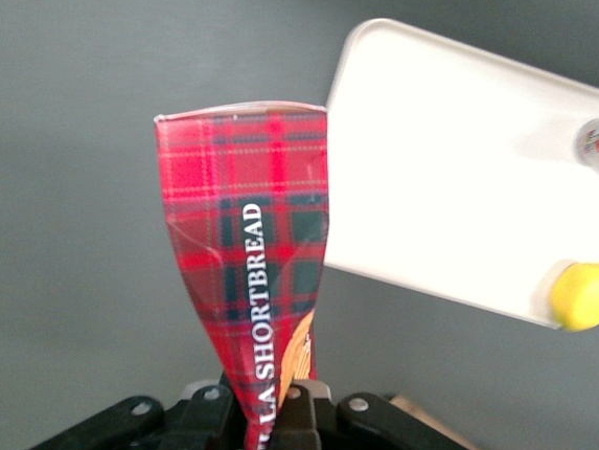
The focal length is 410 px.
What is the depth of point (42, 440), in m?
0.51
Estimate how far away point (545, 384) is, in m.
0.51
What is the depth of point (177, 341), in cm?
48.9
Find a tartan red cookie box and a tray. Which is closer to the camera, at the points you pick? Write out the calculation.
Tartan red cookie box: at (249, 273), depth ≈ 9.4 cm
Tray: at (442, 180), depth ≈ 45.6 cm
Comparison: 9.4 < 45.6
Closer: tartan red cookie box
